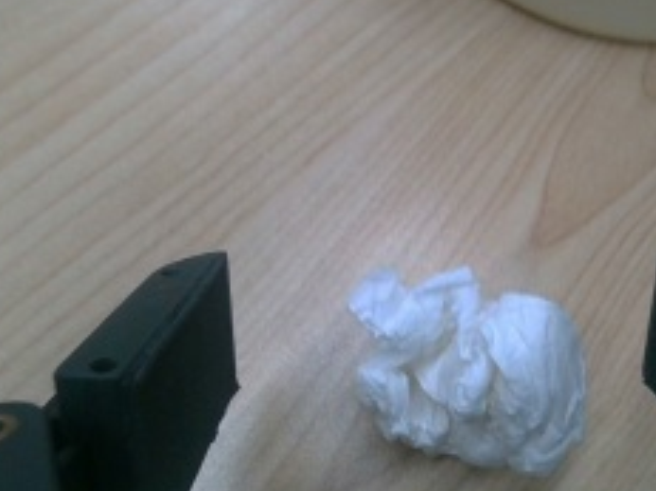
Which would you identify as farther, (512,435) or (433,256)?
(433,256)

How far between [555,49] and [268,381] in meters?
0.117

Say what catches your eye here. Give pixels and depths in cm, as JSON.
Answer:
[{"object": "crumpled white paper ball", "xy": [469, 367], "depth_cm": 10.3}]

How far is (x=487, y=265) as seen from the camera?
0.138 meters

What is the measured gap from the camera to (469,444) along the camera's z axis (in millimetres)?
110

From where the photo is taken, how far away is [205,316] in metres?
0.087

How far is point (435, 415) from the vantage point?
108mm

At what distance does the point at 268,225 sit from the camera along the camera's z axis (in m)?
0.145

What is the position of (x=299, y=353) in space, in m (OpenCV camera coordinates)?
(-0.006, 0.023, 0.131)

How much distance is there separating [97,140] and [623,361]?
0.134 metres

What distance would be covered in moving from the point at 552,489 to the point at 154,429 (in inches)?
3.24

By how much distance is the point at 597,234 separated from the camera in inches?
5.52

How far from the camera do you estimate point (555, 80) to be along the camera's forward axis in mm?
161

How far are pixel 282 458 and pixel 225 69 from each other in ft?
0.332

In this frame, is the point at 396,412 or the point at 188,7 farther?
the point at 188,7

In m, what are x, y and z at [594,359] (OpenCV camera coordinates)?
(0.057, 0.024, 0.127)

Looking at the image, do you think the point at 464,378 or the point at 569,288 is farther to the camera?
the point at 569,288

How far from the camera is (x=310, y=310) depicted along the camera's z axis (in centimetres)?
13.5
